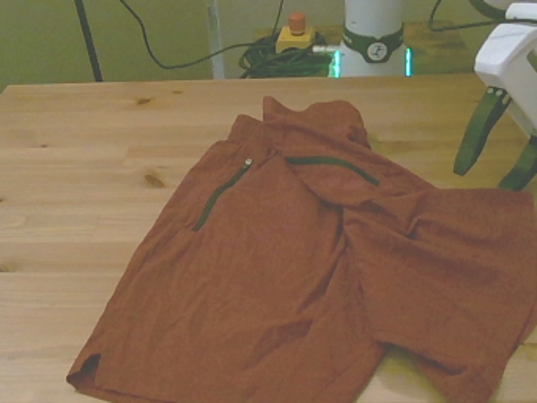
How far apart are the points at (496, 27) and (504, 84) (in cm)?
6.5
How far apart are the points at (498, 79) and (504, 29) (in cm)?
5.5
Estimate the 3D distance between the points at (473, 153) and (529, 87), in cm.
9.7
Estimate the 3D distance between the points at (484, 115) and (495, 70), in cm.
5.3
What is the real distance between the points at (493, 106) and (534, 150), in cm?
10.0
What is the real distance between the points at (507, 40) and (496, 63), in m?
0.030
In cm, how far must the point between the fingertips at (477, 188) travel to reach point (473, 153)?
5.5
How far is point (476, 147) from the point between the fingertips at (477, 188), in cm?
5.9
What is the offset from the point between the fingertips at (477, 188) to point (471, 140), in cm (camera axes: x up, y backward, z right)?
5.3, 2.6, -1.5
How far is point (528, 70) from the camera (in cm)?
65.2
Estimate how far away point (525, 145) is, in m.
0.719
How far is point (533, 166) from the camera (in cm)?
70.6
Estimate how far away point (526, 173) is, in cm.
70.3
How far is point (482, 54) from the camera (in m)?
0.647
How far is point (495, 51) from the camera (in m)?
0.637
